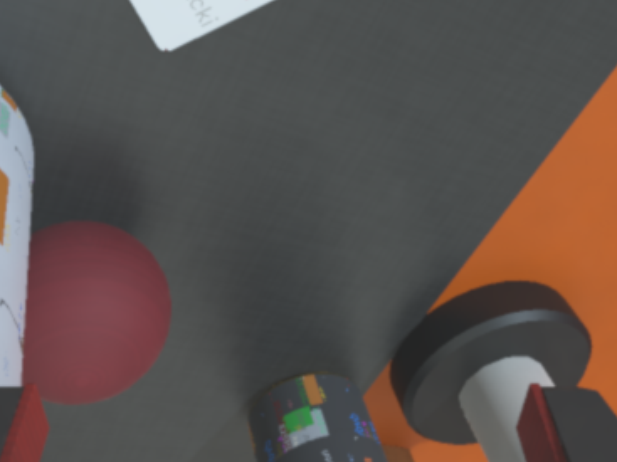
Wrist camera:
How far is point (242, 355) to the ball at (91, 311)? -> about 11.2 cm
Let me know the depth of the ball at (91, 311). -> about 20.4 cm
Quick check: how far is point (81, 168) from point (399, 141)? -> about 10.7 cm
Distance of point (305, 301) relative to point (204, 118)? -> about 9.7 cm
Quick one: depth of point (204, 118)? -> about 23.0 cm
